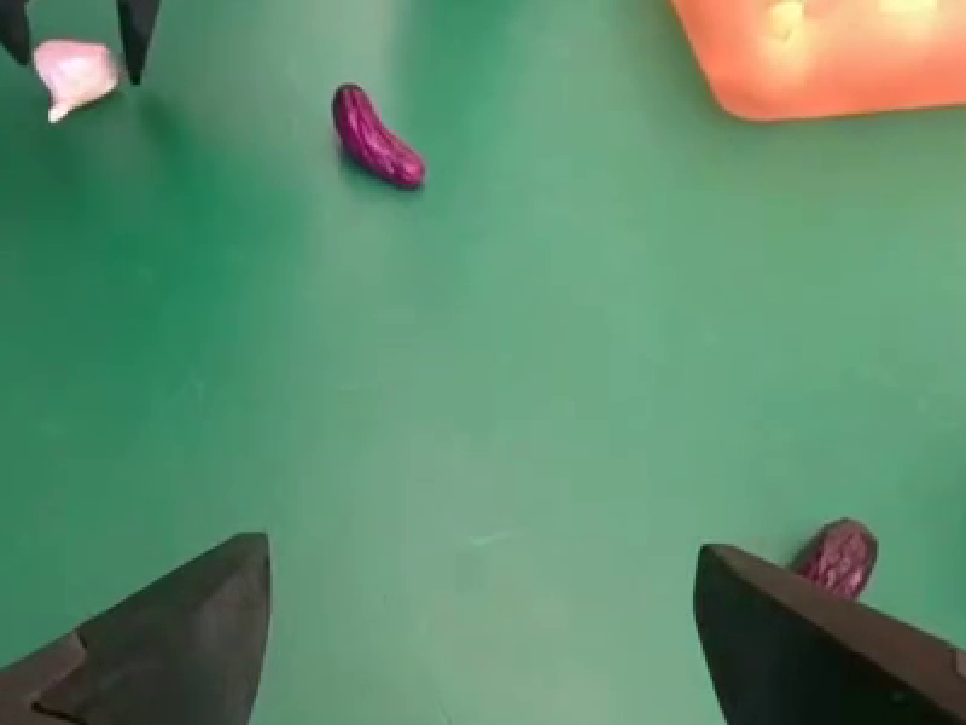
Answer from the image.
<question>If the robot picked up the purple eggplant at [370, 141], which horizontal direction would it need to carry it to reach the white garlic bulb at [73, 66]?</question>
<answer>left</answer>
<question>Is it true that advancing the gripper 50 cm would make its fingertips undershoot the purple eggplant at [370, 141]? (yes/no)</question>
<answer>no</answer>
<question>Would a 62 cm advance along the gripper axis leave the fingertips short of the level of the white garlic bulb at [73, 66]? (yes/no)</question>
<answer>no</answer>
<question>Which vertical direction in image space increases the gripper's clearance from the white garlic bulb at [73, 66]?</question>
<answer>down</answer>
